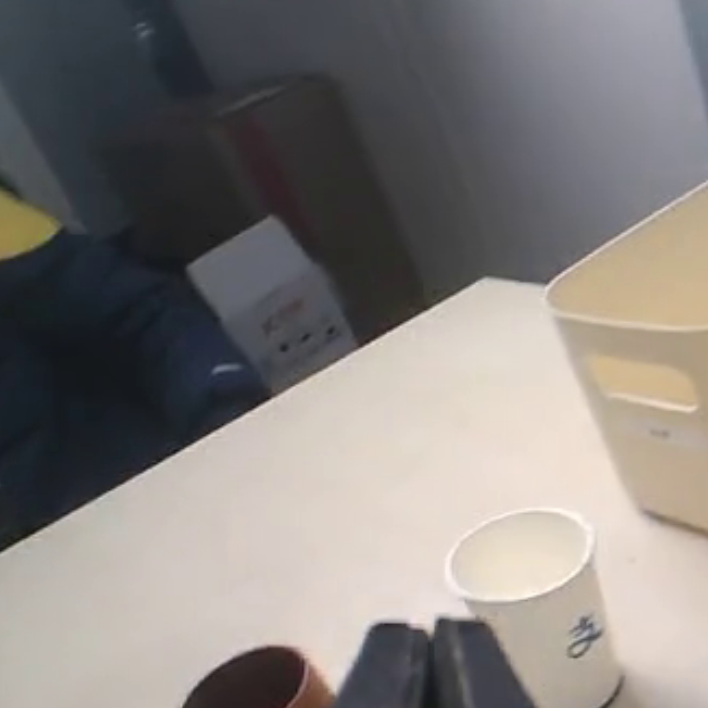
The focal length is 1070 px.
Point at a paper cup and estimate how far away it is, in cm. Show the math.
Position in the image: (541, 615)
Endpoints: (491, 517), (617, 691)
Span in pixels = sqrt((617 - 491)^2 + (691 - 517)^2) = 215 px
Physical span ≈ 10.3 cm
Depth = focal length * physical span / span in pixels = 1070 * 10.3 / 215 = 51.3 cm
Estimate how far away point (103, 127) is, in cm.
243.8
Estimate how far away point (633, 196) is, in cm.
152.7
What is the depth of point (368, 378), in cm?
102.1
